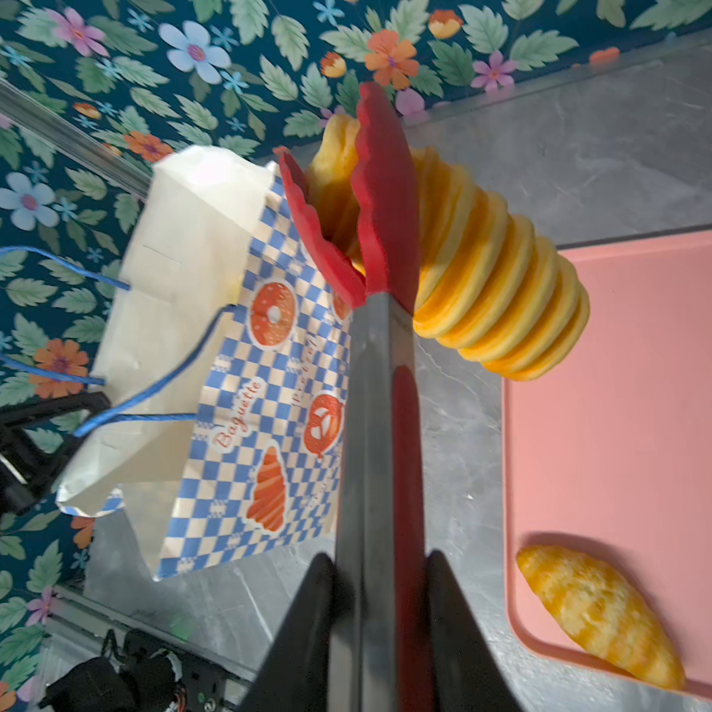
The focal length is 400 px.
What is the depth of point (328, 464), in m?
0.376
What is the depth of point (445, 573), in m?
0.085
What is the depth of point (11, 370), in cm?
66.1
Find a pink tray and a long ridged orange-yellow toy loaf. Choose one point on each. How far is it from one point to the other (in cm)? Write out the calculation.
Pink tray: at (679, 448), depth: about 36.8 cm
Long ridged orange-yellow toy loaf: at (593, 601), depth: about 33.6 cm
Difference across the image: about 14.9 cm
Depth difference = 36.8 - 33.6 = 3.2 cm
Straight-line distance = sqrt(difference across the image^2 + depth difference^2) = sqrt(14.9^2 + 3.2^2) = 15.2 cm
